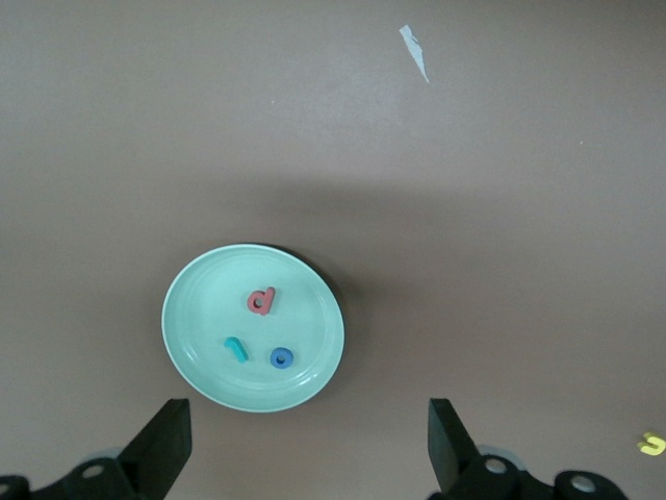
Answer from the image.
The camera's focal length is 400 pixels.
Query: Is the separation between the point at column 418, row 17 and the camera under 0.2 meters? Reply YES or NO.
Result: NO
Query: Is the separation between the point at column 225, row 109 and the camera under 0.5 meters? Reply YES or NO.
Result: YES
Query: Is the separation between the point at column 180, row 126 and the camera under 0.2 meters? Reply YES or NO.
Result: NO
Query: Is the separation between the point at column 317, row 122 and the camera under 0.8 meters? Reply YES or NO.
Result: YES
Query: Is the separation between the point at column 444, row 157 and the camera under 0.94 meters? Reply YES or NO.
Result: YES
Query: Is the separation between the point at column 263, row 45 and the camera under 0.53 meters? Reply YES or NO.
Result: YES
